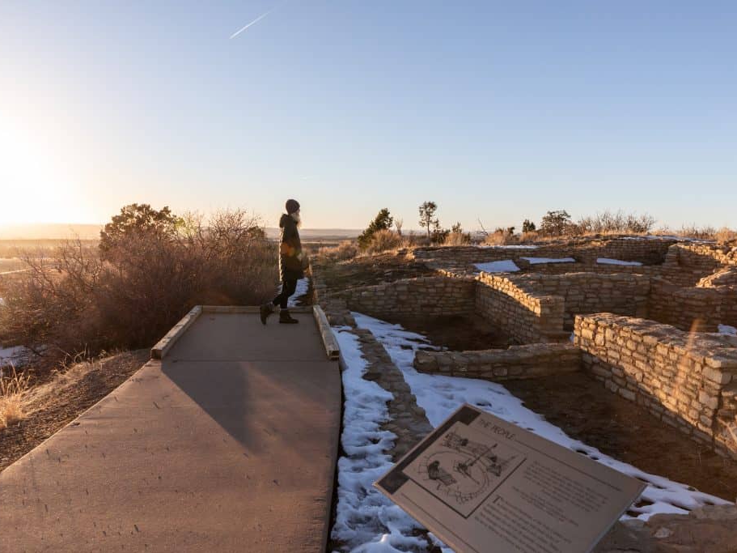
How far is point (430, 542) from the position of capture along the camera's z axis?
8.87 ft

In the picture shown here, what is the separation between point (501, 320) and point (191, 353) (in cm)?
796

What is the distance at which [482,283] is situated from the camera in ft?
41.4

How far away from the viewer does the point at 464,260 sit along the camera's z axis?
1890 cm

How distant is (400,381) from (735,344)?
4.28 meters

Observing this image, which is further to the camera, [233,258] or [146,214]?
[146,214]

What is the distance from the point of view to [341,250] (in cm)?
3050

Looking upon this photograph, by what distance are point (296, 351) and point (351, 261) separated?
16158 millimetres

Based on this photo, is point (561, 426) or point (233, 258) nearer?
point (561, 426)

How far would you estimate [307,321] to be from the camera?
7983mm

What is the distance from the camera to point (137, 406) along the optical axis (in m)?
4.23

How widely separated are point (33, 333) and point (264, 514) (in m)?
10.9

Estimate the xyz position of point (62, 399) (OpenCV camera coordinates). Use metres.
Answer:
(-3.62, 1.46, 5.24)

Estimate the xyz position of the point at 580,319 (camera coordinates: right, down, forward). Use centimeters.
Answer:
(368, 75, 748)

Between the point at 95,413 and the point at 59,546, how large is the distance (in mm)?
1958

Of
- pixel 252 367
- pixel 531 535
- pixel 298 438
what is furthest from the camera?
pixel 252 367

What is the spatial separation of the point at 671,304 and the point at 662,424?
259 inches

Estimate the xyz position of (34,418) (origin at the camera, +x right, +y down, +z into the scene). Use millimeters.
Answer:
(-3573, 1516, 4734)

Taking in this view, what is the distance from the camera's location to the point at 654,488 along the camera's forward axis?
13.9 feet

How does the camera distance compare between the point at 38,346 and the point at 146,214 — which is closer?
the point at 38,346

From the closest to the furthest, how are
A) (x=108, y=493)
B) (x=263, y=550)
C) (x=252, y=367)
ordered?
(x=263, y=550), (x=108, y=493), (x=252, y=367)

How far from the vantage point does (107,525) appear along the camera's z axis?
2.55 metres

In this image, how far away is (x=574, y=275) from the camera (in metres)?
11.5
